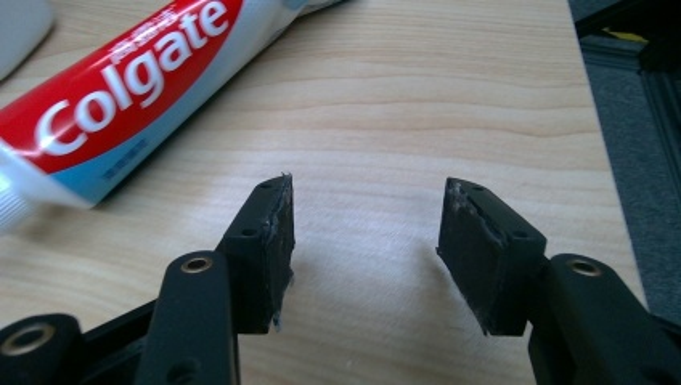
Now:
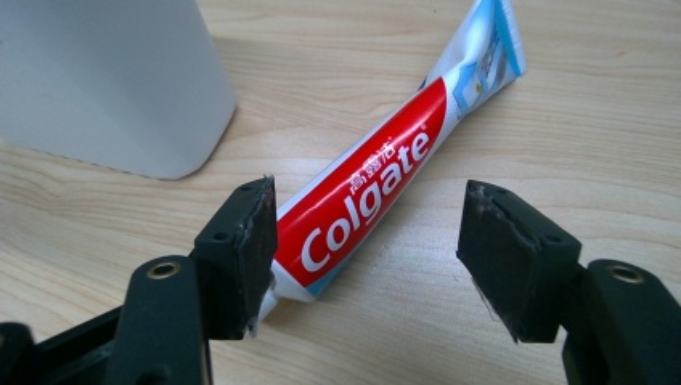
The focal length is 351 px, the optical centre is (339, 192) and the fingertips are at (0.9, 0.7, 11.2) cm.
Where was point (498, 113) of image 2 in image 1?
[350, 19]
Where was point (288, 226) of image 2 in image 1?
[21, 100]
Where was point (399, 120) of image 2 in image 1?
out of view
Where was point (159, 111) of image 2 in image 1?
out of view
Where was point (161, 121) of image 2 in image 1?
out of view
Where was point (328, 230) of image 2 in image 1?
[78, 104]
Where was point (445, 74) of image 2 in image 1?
out of view
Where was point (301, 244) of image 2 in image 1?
[38, 120]
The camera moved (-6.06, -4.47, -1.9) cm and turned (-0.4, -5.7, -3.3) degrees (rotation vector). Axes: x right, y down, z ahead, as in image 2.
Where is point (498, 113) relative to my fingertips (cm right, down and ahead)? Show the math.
In image 1: (350, 19)
Lens distortion: small
Corrected for the turn = (350, 19) rotated by (0.4, 5.7, 3.3) degrees = (395, 16)
Parallax in x = 395 - 498 = -103 px
Pixels from centre = 395 - 339 = 56 px
Depth = (focal length * move right - pixels from centre * move ahead) / parallax = (351 * (-6.06) - 56 * (-1.9)) / (-103) = (-2127.06 - (-106.4)) / (-103) = -2020.66 / (-103) = 19.6 cm
Right of the camera = (x - centre x) * depth / focal length = (498 - 339) * 19.6 / 351 = 8.9 cm
Down from the camera = (y - centre y) * depth / focal length = (113 - 192) * 19.6 / 351 = -4.4 cm
From the fingertips = (right, down, depth) - fingertips = (8.9, -4.4, 19.6) - (0.9, 0.7, 11.2) = (8.0, -5.1, 8.4) cm
Would closing now pinch that exact spot? no
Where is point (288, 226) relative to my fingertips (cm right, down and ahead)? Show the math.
In image 1: (21, 100)
Lens distortion: small
Corrected for the turn = (21, 100) rotated by (0.4, 5.7, 3.3) degrees = (84, 89)
Parallax in x = 84 - 288 = -204 px
Pixels from centre = 84 - 339 = -255 px
Depth = (focal length * move right - pixels from centre * move ahead) / parallax = (351 * (-6.06) - (-255) * (-1.9)) / (-204) = (-2127.06 - 484.5) / (-204) = -2611.56 / (-204) = 12.8 cm
Right of the camera = (x - centre x) * depth / focal length = (288 - 339) * 12.8 / 351 = -1.9 cm
Down from the camera = (y - centre y) * depth / focal length = (226 - 192) * 12.8 / 351 = 1.2 cm
From the fingertips = (right, down, depth) - fingertips = (-1.9, 1.2, 12.8) - (0.9, 0.7, 11.2) = (-2.8, 0.5, 1.6) cm
Would closing now pinch that exact spot? maybe
